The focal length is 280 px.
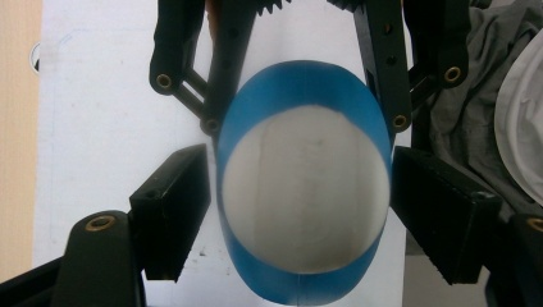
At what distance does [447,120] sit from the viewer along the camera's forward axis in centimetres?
44.7

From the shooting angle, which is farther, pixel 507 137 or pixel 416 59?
pixel 507 137

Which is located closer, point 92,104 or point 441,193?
point 441,193

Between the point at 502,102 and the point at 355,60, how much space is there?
0.24 meters

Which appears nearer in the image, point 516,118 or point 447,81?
point 447,81

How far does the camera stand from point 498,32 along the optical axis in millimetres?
407

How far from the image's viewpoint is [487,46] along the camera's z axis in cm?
41.0

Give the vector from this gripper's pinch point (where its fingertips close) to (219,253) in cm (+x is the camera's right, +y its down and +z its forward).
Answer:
(-7.7, 12.3, 24.8)

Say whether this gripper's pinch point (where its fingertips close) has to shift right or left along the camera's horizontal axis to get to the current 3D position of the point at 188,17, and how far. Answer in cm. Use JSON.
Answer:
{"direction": "left", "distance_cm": 3.6}

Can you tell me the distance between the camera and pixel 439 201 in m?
0.07

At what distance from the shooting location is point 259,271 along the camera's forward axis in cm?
7.8

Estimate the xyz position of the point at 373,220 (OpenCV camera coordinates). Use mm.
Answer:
(22, 15, 60)

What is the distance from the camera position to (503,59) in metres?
0.41

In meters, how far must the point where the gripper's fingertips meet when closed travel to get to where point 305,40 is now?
0.29

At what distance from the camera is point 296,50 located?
13.97 inches

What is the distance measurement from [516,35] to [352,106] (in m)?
0.50

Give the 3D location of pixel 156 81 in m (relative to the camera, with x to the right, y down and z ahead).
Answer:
(-0.039, -0.024, 0.093)

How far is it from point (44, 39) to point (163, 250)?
46.5 cm

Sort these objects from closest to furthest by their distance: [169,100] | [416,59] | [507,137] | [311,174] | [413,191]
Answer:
1. [311,174]
2. [413,191]
3. [416,59]
4. [169,100]
5. [507,137]

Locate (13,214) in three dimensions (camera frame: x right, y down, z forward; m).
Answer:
(-0.377, 0.088, 0.403)

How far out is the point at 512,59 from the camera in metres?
0.40

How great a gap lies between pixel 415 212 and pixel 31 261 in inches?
20.32

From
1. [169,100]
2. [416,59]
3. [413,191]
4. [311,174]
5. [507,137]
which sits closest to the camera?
[311,174]

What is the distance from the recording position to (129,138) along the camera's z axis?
0.37 metres

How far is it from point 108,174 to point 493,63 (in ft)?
1.89

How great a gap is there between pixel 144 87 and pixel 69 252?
35.8 centimetres

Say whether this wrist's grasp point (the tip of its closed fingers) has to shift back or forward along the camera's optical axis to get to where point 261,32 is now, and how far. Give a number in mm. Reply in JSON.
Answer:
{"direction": "forward", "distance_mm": 245}
